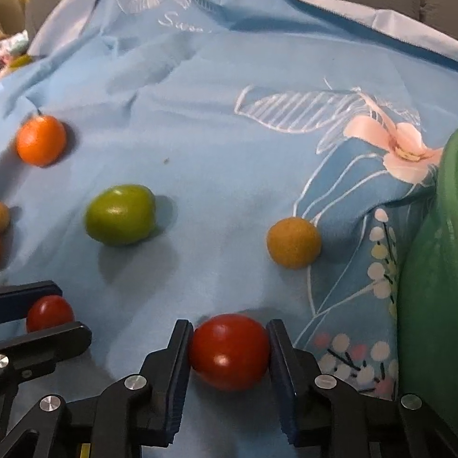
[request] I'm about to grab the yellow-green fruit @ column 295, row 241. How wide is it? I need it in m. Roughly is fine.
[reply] around 0.03 m
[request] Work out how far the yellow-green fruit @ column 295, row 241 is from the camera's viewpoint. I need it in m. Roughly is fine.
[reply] around 0.13 m
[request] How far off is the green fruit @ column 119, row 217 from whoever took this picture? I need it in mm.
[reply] around 142 mm
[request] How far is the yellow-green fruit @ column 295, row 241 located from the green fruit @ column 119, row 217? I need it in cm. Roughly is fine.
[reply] around 9 cm
